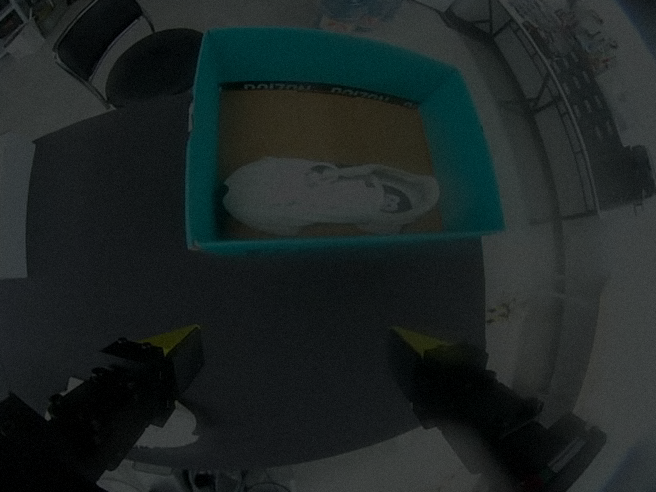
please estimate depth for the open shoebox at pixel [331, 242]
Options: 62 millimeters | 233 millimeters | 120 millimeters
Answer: 233 millimeters
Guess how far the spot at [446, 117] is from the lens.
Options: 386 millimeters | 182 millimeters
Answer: 386 millimeters
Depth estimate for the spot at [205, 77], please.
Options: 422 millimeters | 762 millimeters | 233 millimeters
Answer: 233 millimeters
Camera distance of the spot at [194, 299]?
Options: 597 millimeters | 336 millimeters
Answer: 336 millimeters
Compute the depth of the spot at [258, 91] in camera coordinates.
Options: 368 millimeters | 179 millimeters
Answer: 368 millimeters
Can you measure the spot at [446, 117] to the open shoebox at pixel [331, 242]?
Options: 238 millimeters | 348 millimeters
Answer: 348 millimeters
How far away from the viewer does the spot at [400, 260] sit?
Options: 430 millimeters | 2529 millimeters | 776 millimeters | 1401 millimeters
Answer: 430 millimeters
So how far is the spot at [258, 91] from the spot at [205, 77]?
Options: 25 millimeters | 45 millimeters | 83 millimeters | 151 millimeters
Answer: 151 millimeters
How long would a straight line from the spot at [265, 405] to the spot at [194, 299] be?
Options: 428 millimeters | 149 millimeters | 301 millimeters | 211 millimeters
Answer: 211 millimeters
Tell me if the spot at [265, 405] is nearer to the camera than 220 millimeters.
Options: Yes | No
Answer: No
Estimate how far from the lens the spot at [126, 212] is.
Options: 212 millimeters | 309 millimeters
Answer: 309 millimeters
